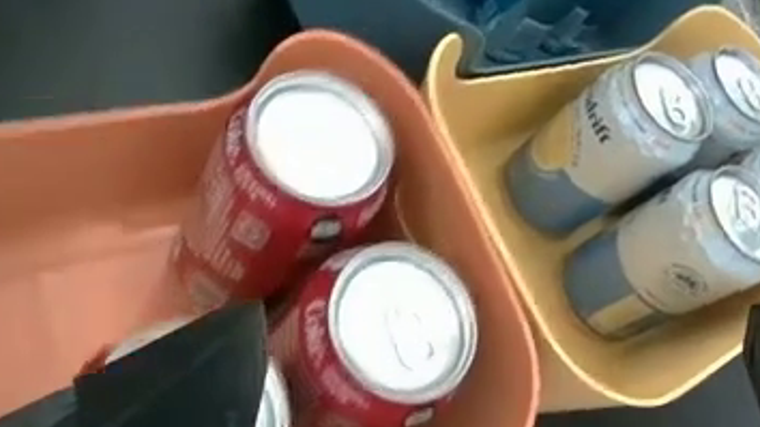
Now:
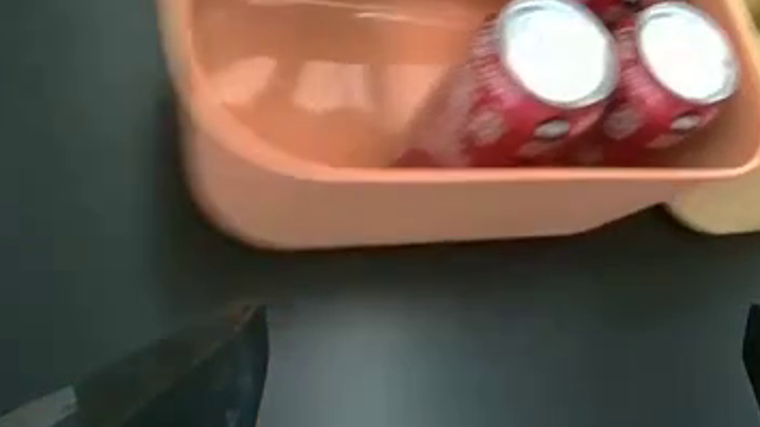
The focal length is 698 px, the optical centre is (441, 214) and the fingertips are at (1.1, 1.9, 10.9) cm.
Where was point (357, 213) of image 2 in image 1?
out of view
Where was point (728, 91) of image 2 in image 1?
[465, 363]
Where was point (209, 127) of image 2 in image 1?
out of view
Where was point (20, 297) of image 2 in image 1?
out of view
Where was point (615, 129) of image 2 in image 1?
out of view
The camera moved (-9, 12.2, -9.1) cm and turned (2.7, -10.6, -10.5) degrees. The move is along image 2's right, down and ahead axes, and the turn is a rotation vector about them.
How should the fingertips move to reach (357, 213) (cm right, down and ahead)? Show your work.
Match in image 1: out of view, so can't triangulate
Estimated depth ≈ 27.8 cm
Right of the camera = (x − centre x) × depth ÷ focal length = (357 − 441) × 27.8 ÷ 698 = -3.3 cm
Down from the camera = (y − centre y) × depth ÷ focal length = (213 − 214) × 27.8 ÷ 698 = 0.0 cm
From the fingertips = (right, down, depth) − fingertips = (-3.3, 0.0, 27.8) − (1.1, 1.9, 10.9) = (-4.4, -1.9, 16.9) cm
If I closed now, would that point be between the fingertips? no
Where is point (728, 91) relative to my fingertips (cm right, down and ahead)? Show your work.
Match in image 1: (465, 363)
Lens distortion: small
Corrected for the turn = (465, 363) rotated by (-2.7, 10.6, 10.5) degrees = (565, 415)
Shift in y = 415 − 91 = 324 px
Pixels from centre = 415 − 214 = 201 px
Depth = (focal length × move down − pixels from centre × move ahead) ÷ shift = (698 × 12.2 − 201 × (-9.1)) ÷ 324 = (8515.6 − (-1829.1)) ÷ 324 = 10344.7 ÷ 324 = 31.9 cm
Right of the camera = (x − centre x) × depth ÷ focal length = (728 − 441) × 31.9 ÷ 698 = 13.1 cm
Down from the camera = (y − centre y) × depth ÷ focal length = (91 − 214) × 31.9 ÷ 698 = -5.6 cm
From the fingertips = (right, down, depth) − fingertips = (13.1, -5.6, 31.9) − (1.1, 1.9, 10.9) = (12.0, -7.5, 21.0) cm
If I closed now, would that point be between the fingertips? no
